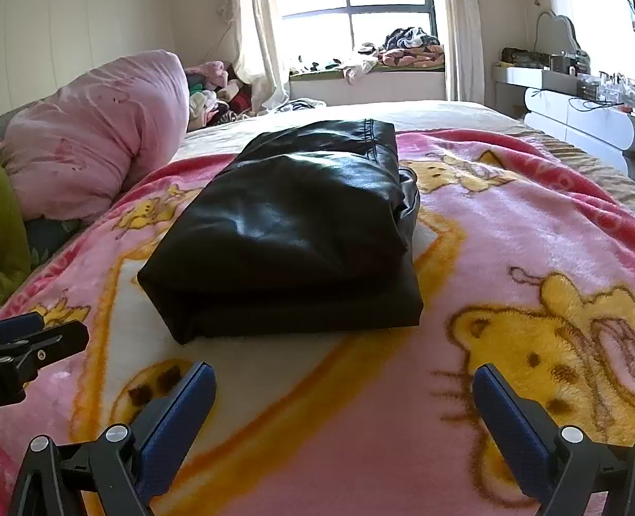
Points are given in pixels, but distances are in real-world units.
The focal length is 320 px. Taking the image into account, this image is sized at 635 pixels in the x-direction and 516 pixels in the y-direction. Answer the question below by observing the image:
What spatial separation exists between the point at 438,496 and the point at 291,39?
344.3cm

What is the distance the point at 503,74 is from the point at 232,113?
86.22 inches

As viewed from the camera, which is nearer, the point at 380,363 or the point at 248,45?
the point at 380,363

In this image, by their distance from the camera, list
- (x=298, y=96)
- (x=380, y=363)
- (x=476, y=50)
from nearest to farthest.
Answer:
1. (x=380, y=363)
2. (x=476, y=50)
3. (x=298, y=96)

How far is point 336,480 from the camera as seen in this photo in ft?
0.430

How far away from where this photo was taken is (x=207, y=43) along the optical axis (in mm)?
2346

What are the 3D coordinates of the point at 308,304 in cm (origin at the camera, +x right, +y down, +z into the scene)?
(-0.6, 3.2, 21.4)

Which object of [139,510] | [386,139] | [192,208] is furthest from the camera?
[386,139]

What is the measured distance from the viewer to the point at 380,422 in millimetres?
157

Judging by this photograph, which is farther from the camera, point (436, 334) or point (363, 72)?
point (363, 72)

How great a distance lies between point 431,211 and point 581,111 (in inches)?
62.30

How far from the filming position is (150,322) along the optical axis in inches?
10.73

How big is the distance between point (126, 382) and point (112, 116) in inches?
30.06

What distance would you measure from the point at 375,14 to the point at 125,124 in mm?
2937

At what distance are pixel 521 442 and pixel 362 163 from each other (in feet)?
0.656

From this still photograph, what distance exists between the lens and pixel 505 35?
193.9 centimetres

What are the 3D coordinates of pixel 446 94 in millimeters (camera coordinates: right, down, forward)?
(1112, -1486, 2420)

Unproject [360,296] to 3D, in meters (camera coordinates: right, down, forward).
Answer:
(0.028, 0.025, 0.206)

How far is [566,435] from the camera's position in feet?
0.174

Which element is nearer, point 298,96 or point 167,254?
point 167,254

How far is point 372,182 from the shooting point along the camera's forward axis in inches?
7.60

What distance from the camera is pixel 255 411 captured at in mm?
177

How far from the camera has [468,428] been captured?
5.49 inches
